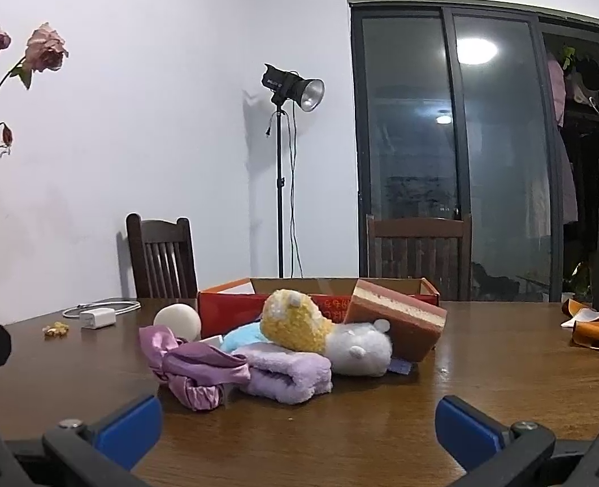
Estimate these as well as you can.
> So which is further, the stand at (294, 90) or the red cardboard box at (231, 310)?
The stand, by depth.
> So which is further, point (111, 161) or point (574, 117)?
Point (574, 117), by depth.
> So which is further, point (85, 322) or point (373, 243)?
Point (373, 243), by depth.
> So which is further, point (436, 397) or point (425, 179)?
Point (425, 179), by depth.
